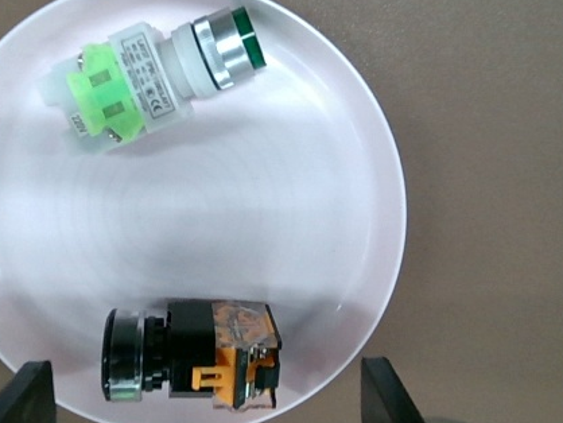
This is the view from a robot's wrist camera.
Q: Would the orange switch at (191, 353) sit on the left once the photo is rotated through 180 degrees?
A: No.
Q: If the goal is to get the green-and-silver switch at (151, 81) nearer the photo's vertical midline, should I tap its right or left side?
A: Left.
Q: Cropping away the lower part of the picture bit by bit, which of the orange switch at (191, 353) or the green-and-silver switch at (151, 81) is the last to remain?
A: The green-and-silver switch.
